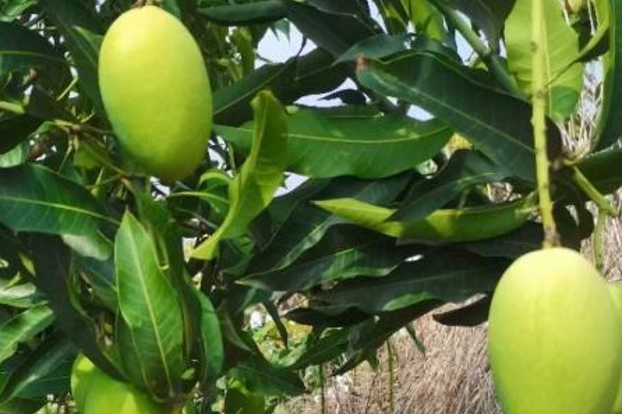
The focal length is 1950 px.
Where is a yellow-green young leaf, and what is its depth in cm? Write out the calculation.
Position in the image: (254, 174)
Edge pixels: (208, 259), (281, 106)
Span in the image = sqrt((281 - 208)^2 + (259 - 106)^2) = 170 px
True span: about 9.8 cm
Distance = focal length * true span / span in the image = 1950 * 9.8 / 170 = 112.4 cm
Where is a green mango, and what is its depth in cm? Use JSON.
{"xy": [555, 353], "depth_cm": 95.7}
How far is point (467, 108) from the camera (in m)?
1.111
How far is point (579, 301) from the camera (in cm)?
95.6
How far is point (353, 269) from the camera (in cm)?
123.4
